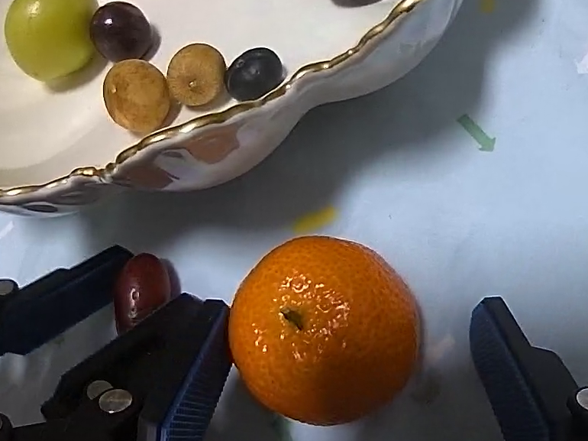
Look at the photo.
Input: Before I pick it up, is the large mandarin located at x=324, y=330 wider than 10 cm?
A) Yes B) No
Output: B
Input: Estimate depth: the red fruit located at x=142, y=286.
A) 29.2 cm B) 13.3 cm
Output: B
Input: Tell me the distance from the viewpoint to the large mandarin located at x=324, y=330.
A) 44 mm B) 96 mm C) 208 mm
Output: B
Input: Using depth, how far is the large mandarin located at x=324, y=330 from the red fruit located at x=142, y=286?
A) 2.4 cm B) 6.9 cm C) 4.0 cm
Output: B
